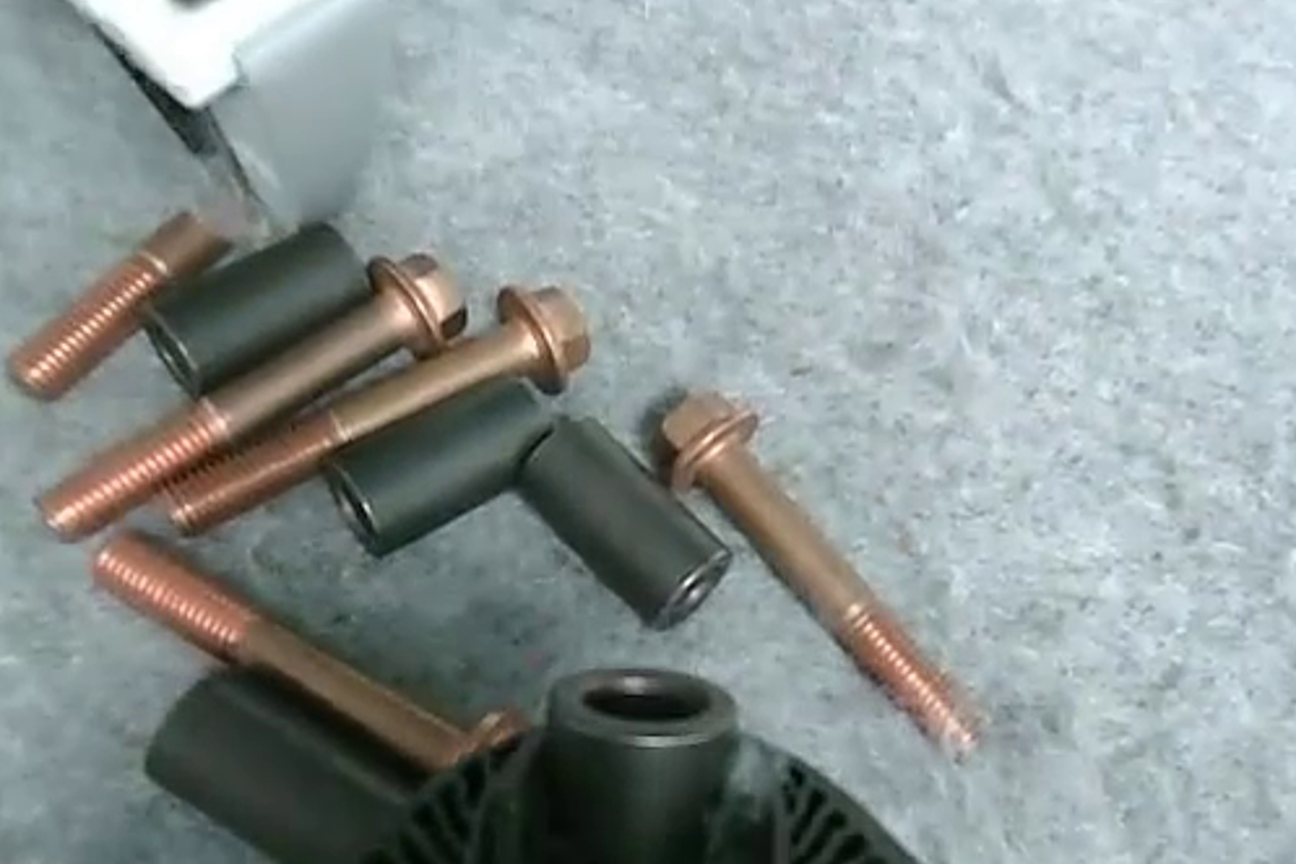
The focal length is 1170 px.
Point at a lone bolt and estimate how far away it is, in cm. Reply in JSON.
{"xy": [810, 555], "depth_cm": 18.9}
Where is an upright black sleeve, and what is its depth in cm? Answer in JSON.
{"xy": [628, 698], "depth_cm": 12.8}
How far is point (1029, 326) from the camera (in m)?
0.235
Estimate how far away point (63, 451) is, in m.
0.181
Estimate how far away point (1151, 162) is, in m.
0.269
